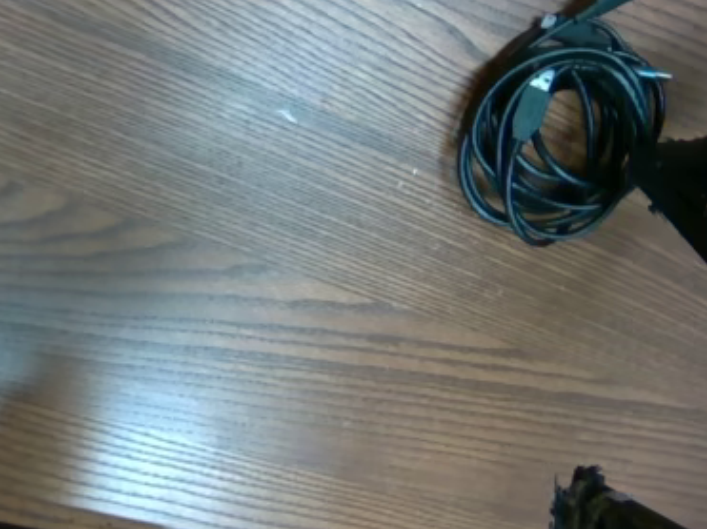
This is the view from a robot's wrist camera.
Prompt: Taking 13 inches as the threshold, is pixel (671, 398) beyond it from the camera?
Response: yes

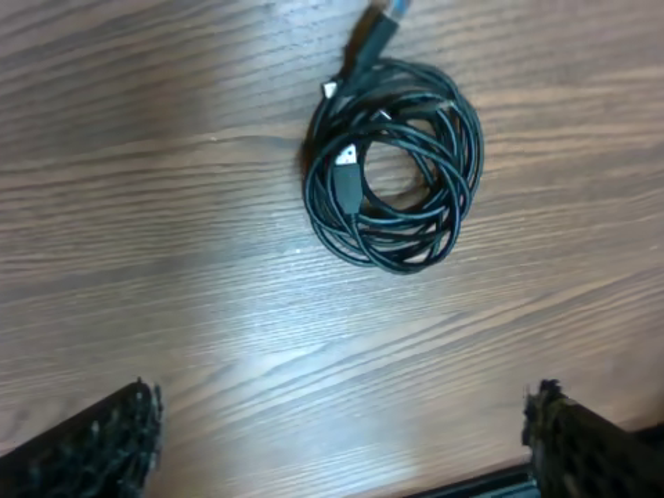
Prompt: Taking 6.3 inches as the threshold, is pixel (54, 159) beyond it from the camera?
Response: yes

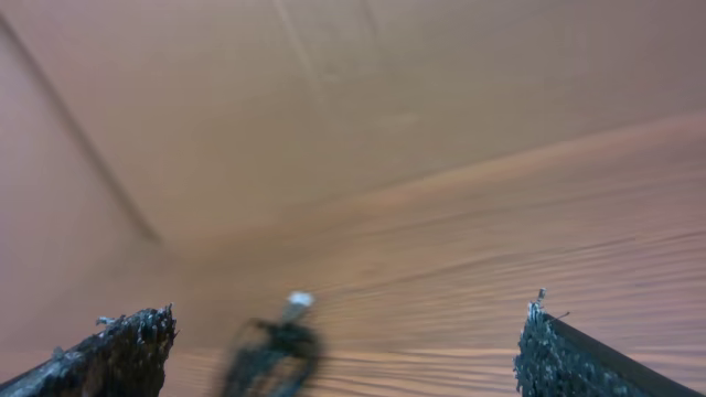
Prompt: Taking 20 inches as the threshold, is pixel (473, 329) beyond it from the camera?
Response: no

